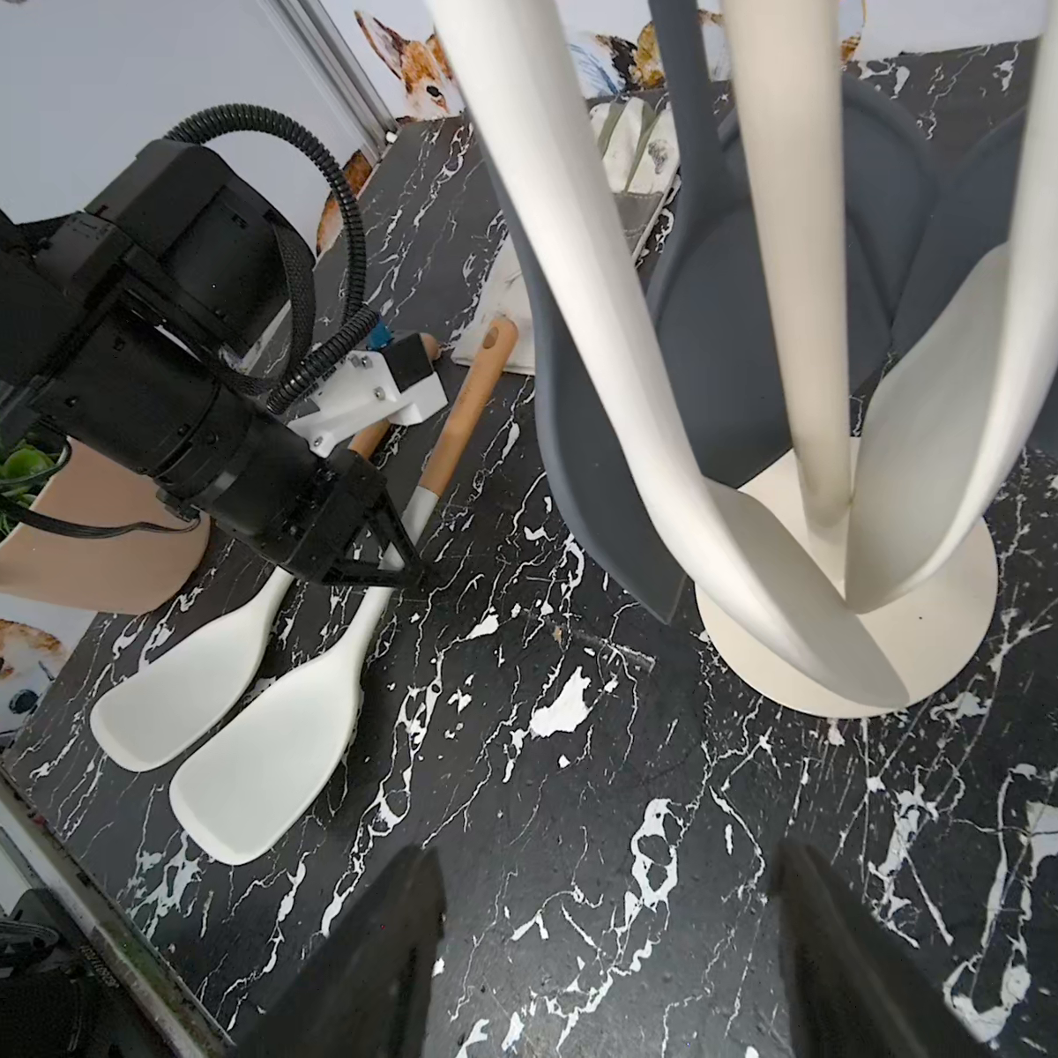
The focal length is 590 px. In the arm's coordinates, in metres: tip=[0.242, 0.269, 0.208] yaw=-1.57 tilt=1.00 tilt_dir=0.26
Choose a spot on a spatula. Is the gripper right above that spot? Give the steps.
Spatula: pixel (273, 761)
Spot straight below the gripper: (781, 876)
Offset right in the image: about -0.279 m
Offset up in the image: about 0.053 m
Image right, in the arm's axes = (cos(yaw), sin(yaw)) = (cos(-1.57), sin(-1.57)) = (0.001, -1.000)
Image up, in the arm's axes = (-sin(yaw), cos(yaw)) = (1.000, 0.001)
Move = offset right * image right + offset up * image up = -0.279 * (0.001, -1.000) + 0.053 * (1.000, 0.001) = (0.053, 0.279) m
Goal = tip + move = (0.242, 0.269) + (0.053, 0.279) = (0.295, 0.548) m
Length of the move = sqrt(0.053^2 + 0.279^2) = 0.284 m
Lined up (within 0.02 m)? 0.284 >= 0.02, so no
